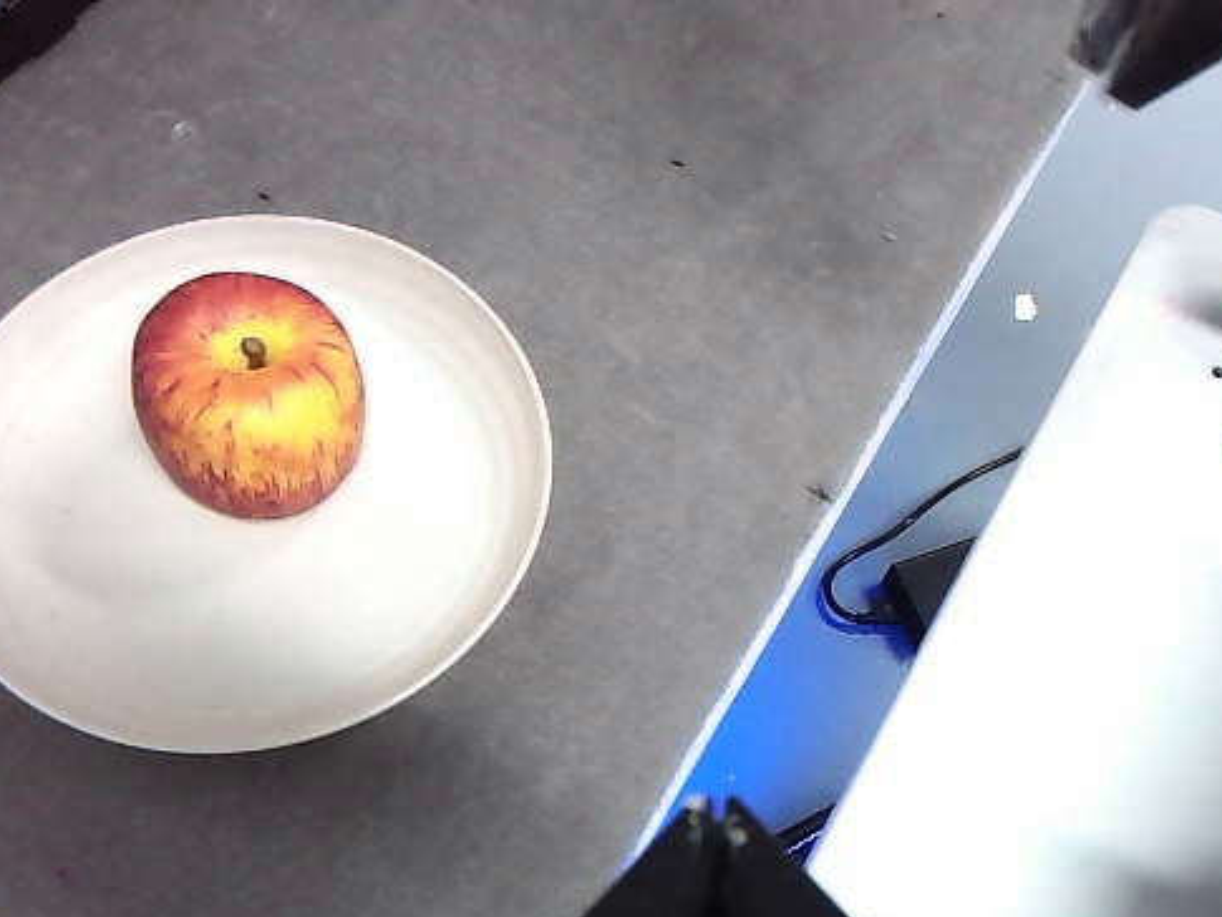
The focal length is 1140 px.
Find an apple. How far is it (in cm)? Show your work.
Position in the image: (250, 391)
Edge pixels: (248, 273), (248, 517)
Size in pixels = 517 - 273 = 244 px
Real size ~ 7.9 cm
Depth = focal length * real size / size in pixels = 1140 * 7.9 / 244 = 36.9 cm
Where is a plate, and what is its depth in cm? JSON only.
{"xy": [117, 608], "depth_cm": 37.7}
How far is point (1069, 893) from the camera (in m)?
0.38
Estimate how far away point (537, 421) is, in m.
0.41
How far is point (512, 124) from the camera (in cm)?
48.0
